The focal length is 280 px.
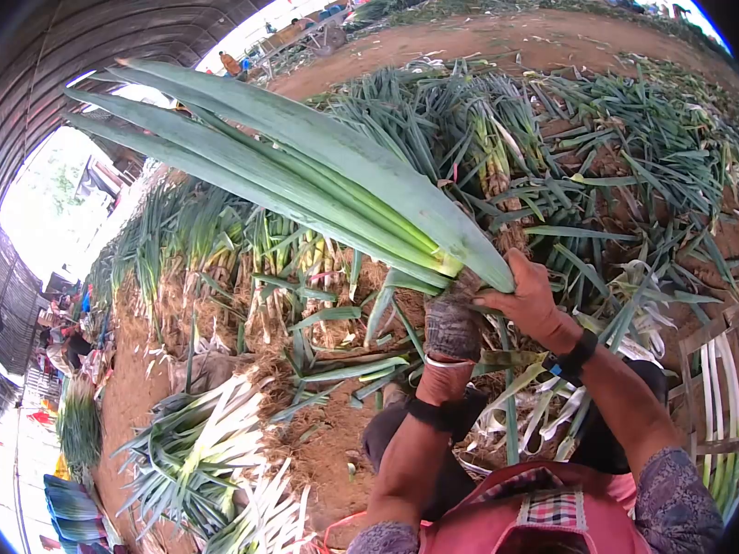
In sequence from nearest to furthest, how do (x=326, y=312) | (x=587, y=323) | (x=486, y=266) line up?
1. (x=486, y=266)
2. (x=587, y=323)
3. (x=326, y=312)

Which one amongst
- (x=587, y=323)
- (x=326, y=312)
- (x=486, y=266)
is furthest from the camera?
(x=326, y=312)

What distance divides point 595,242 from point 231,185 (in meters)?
0.98

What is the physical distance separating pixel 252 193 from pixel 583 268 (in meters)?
0.83

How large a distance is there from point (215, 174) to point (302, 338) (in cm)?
80.4

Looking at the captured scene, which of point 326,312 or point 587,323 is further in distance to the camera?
point 326,312

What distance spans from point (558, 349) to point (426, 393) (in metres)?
0.17

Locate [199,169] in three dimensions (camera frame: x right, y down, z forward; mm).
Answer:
(-168, -110, 233)

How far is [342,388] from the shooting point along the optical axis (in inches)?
33.21

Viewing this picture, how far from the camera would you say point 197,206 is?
1435mm

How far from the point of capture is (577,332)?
0.871 ft

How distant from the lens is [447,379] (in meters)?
0.28

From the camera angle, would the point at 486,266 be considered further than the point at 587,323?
No

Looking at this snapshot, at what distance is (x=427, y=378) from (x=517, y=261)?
16.3cm

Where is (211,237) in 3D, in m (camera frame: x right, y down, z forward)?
(-0.828, -0.212, 1.315)

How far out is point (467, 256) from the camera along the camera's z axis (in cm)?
26.4

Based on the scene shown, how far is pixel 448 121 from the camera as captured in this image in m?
1.06

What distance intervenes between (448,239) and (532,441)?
631mm

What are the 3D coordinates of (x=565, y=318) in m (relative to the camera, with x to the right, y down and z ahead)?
(0.232, 0.046, 0.275)

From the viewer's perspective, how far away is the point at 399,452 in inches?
10.95

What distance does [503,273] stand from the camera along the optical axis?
280mm

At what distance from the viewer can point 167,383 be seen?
131.5 centimetres
